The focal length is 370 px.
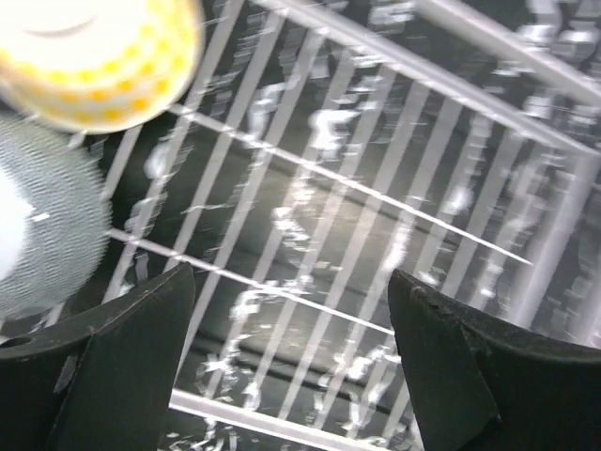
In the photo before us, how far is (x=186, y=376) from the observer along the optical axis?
27.8 cm

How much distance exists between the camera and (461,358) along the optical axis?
0.265ft

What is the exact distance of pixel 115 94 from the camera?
191mm

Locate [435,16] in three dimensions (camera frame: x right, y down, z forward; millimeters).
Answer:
(115, -171, 295)

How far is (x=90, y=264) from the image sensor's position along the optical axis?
0.201 m

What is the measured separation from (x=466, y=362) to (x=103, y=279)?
255 millimetres

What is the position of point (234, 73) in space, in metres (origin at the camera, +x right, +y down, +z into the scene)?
(-0.044, -0.114, 0.270)

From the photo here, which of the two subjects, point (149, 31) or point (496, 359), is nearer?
point (496, 359)

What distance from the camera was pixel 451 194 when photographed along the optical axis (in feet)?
1.004

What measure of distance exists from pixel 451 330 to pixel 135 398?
0.269 feet

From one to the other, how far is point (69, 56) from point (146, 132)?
0.308ft

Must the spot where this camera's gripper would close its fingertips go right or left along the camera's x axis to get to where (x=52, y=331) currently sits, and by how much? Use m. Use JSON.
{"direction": "left", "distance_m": 0.053}

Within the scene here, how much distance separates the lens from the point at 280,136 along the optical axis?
0.279 metres

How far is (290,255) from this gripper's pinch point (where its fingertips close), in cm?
13.7

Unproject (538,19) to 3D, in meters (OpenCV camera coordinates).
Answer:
(0.209, -0.178, 0.310)

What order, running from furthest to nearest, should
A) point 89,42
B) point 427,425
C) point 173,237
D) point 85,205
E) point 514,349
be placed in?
point 173,237, point 85,205, point 89,42, point 427,425, point 514,349

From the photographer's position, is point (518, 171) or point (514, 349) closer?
point (514, 349)

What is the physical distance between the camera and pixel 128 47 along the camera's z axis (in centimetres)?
17.7

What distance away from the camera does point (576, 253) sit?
33.1 cm

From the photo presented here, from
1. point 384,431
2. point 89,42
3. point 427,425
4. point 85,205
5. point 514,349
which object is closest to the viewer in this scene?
point 514,349

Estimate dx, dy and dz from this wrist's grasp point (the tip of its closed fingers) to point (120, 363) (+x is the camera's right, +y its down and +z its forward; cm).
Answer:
(-4.0, 1.3, -6.2)

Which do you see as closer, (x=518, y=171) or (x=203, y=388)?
(x=203, y=388)

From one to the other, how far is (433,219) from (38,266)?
273 mm

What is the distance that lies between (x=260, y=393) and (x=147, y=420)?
20.0 cm

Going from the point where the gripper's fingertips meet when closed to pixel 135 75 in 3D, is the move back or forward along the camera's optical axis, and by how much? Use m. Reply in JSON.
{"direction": "forward", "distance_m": 0.039}

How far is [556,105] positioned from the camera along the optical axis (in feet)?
1.044

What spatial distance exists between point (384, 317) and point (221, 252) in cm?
14.3
